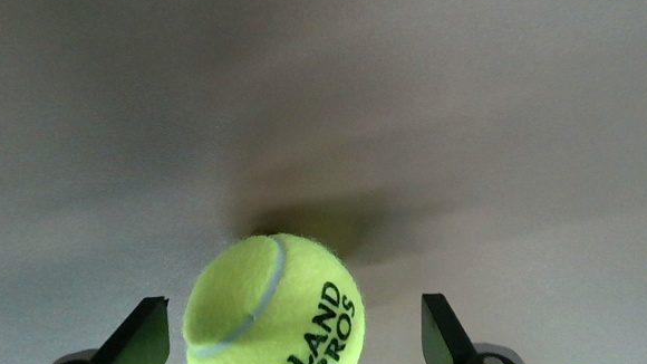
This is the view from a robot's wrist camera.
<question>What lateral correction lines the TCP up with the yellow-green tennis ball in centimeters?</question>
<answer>Left by 0.5 cm.</answer>
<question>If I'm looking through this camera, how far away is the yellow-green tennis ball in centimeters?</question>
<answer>13.7 cm.</answer>
